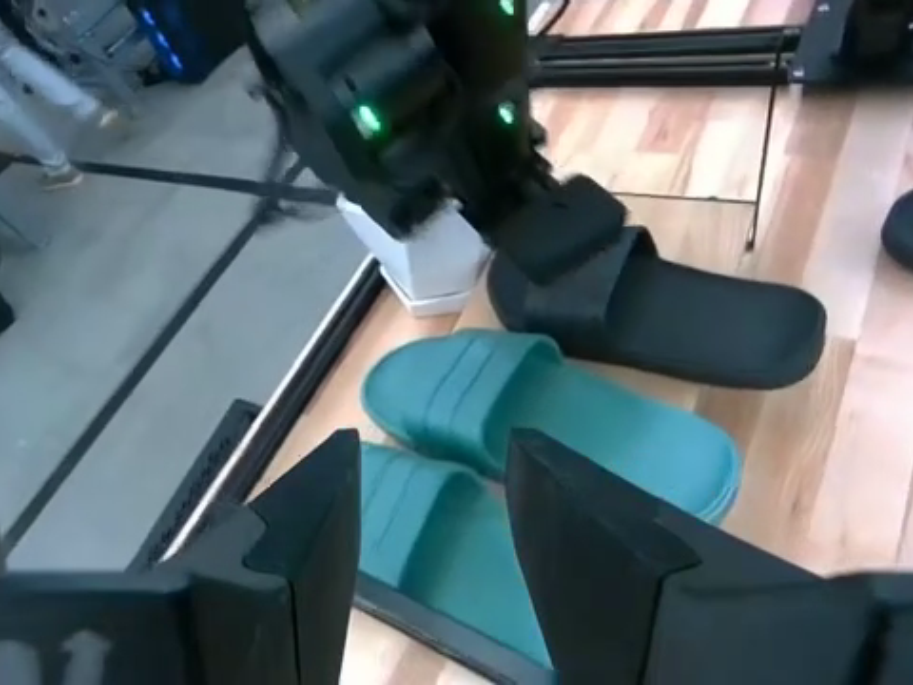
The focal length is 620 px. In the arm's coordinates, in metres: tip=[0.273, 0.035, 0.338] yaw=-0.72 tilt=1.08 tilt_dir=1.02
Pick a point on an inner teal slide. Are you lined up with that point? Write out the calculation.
Inner teal slide: at (472, 383)
Going straight down, the gripper lands: below the image
Error right in the image ≈ -0.028 m
Error up in the image ≈ 0.208 m
Image right, in the arm's axes = (cos(yaw), sin(yaw)) = (cos(-0.72), sin(-0.72)) = (0.752, -0.659)
Image up, in the arm's axes = (-sin(yaw), cos(yaw)) = (0.659, 0.752)
Move = error right · image right + error up · image up = -0.028 · (0.752, -0.659) + 0.208 · (0.659, 0.752) = (0.116, 0.175) m
Goal = tip + move = (0.273, 0.035) + (0.116, 0.175) = (0.389, 0.210) m
Length of the move = √(0.116² + 0.175²) = 0.210 m
Lined up (within 0.02 m)? 0.210 ≥ 0.02, so no
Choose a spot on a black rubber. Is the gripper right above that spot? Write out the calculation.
Black rubber: at (662, 316)
Going straight down, the gripper lands: below the image
Error right in the image ≈ 0.109 m
Error up in the image ≈ 0.238 m
Image right, in the arm's axes = (cos(yaw), sin(yaw)) = (cos(-0.72), sin(-0.72)) = (0.752, -0.659)
Image up, in the arm's axes = (-sin(yaw), cos(yaw)) = (0.659, 0.752)
Move = error right · image right + error up · image up = 0.109 · (0.752, -0.659) + 0.238 · (0.659, 0.752) = (0.239, 0.107) m
Goal = tip + move = (0.273, 0.035) + (0.239, 0.107) = (0.512, 0.142) m
Length of the move = √(0.239² + 0.107²) = 0.262 m
Lined up (within 0.02 m)? 0.262 ≥ 0.02, so no
